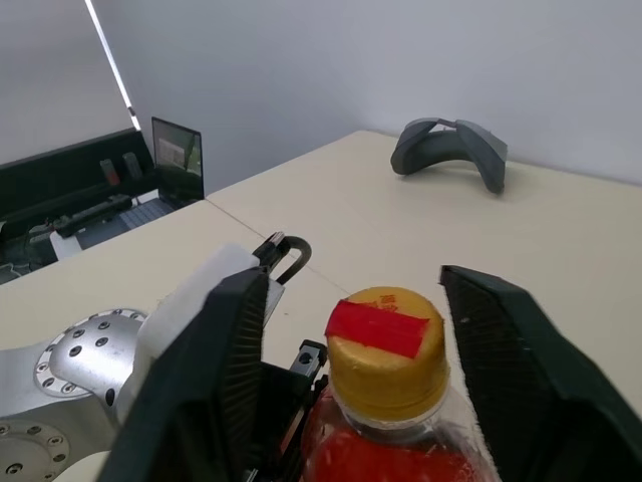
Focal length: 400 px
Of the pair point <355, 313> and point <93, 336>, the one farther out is point <93, 336>.
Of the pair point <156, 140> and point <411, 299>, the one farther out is point <156, 140>.
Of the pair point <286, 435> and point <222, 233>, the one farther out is point <222, 233>.
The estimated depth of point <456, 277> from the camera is 8.6cm.
